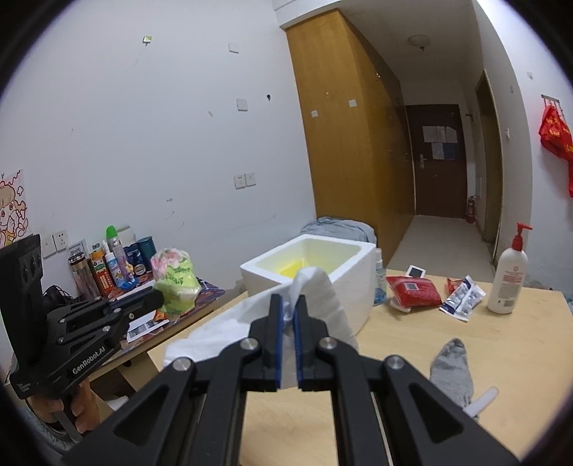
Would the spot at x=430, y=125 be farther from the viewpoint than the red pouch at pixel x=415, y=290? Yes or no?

yes

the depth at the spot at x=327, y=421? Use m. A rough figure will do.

Somewhere near 0.22 meters.

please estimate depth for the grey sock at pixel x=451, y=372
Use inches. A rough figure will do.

It's 9 inches away.

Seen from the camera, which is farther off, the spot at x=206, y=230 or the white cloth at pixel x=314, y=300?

The spot at x=206, y=230 is the farther one.

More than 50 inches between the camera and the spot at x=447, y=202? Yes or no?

yes

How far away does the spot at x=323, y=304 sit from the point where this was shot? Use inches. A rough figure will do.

It's about 5 inches away.

